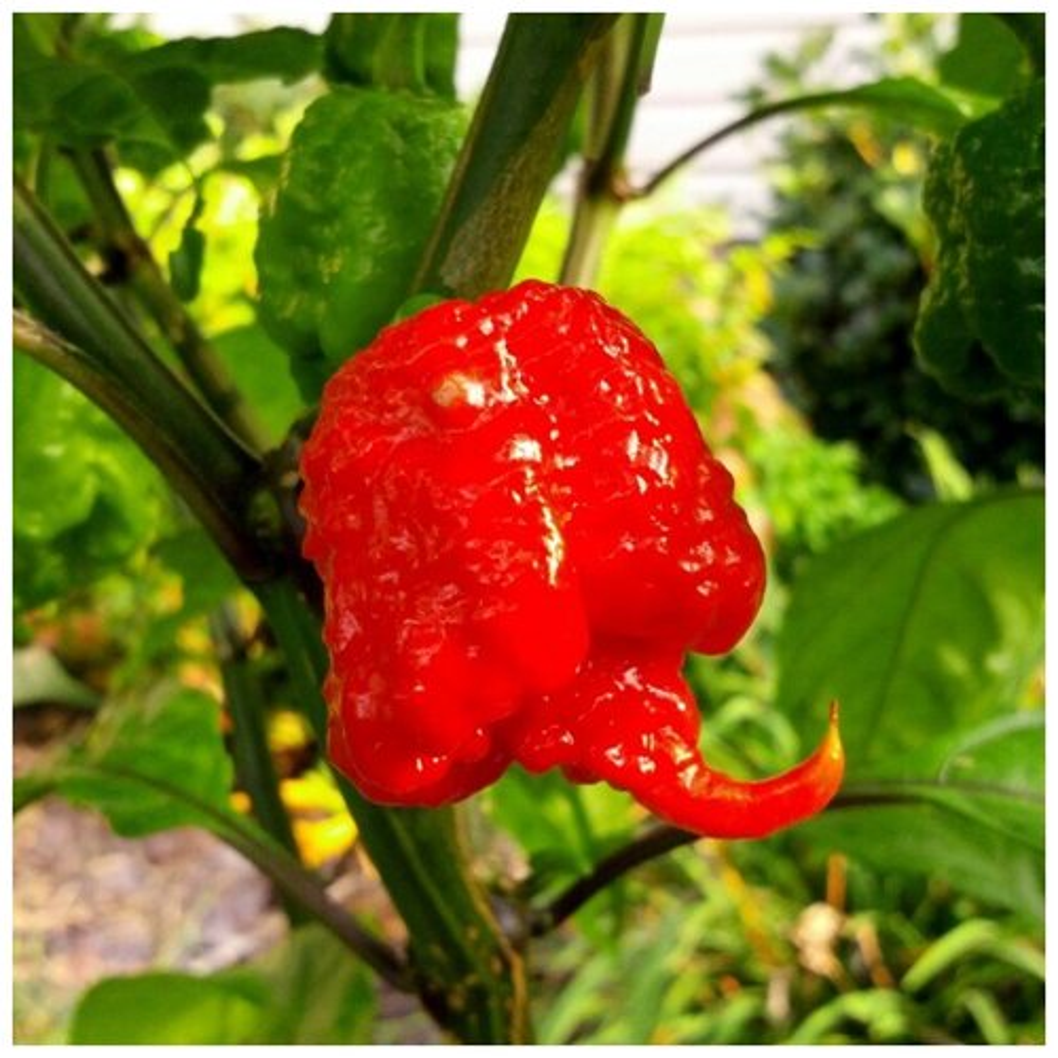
### How wide do my fingers need to spread to hold the branch at (x=274, y=870)? Give it in centimeters.
roughly 0.3 centimeters

### Compare the depth of the branch at (x=274, y=870) and the broad green leaf at (x=987, y=254). Which is farther?
the branch

### Give your best guess for how wide the carolina reaper pepper at (x=530, y=566) is. Give it in centimeters.
roughly 4.2 centimeters

### So how far is the branch at (x=274, y=870) from the carolina reaper pepper at (x=530, y=566)? Give it in centimeters.
roughly 8.6 centimeters

### Find the distance between the thick green stalk at (x=417, y=872) and the broad green leaf at (x=987, y=254). Give it in centimeters.
roughly 7.4 centimeters

### Next: the carolina reaper pepper at (x=530, y=566) or the thick green stalk at (x=417, y=872), which is closer to the camera?
the carolina reaper pepper

